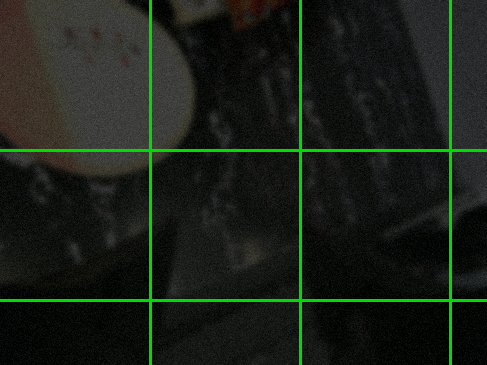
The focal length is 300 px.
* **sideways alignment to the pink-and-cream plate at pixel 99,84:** left 16cm
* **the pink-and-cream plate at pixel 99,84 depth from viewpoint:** 32cm
